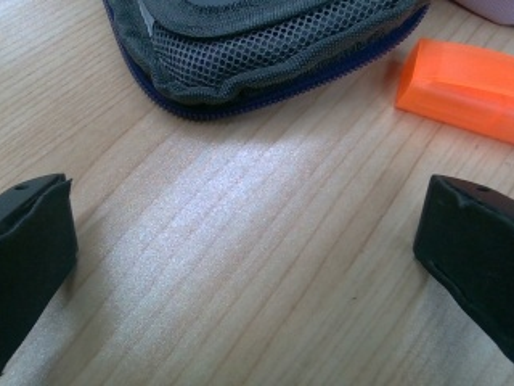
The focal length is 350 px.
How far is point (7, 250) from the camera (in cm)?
6.1
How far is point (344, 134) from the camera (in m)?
0.111
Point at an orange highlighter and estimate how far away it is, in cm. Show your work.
Position in the image: (469, 86)
Opposite edges: (477, 130), (500, 54)
Apparent span = sqrt((500 - 477)**2 + (130 - 54)**2) = 79 px
Real span ~ 2.4 cm
Distance from the camera = focal length * real span / apparent span = 350 * 2.4 / 79 = 10.6 cm
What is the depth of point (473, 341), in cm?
8.8
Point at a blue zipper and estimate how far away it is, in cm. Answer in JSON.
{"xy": [201, 111], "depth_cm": 10.9}
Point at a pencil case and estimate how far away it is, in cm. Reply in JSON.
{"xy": [224, 57], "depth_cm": 10.3}
